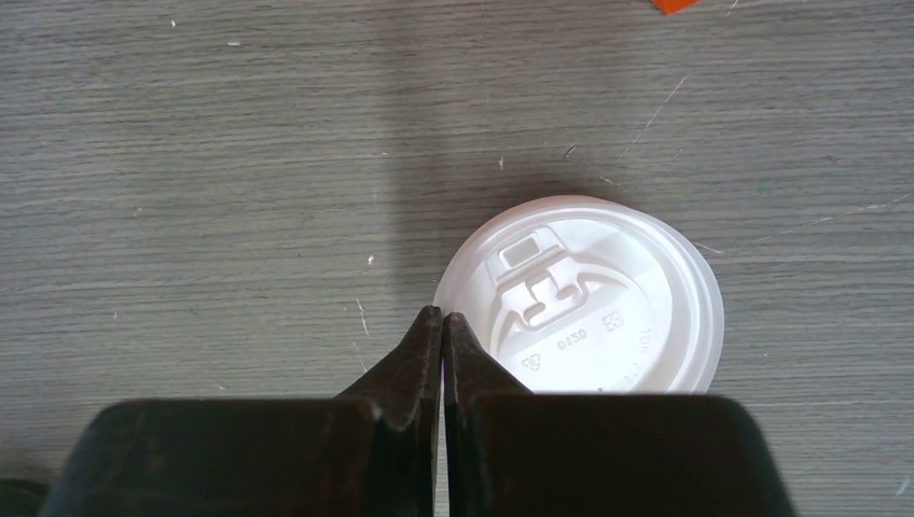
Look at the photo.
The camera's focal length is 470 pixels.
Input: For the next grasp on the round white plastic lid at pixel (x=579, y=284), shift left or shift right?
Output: Right
